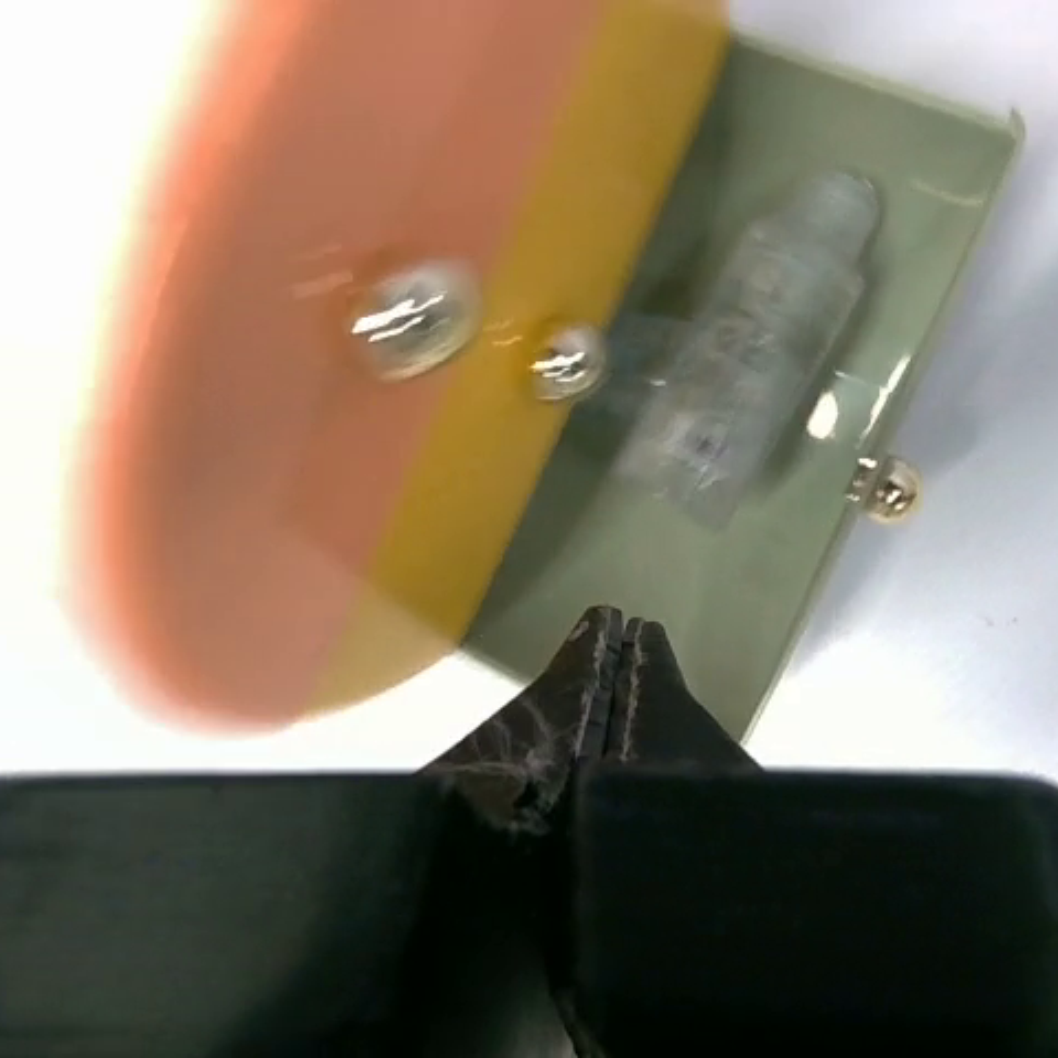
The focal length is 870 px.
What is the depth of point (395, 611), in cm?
22.6
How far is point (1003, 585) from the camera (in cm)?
33.1
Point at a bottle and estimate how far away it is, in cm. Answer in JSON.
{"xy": [754, 351], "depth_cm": 25.8}
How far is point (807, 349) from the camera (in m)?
0.259
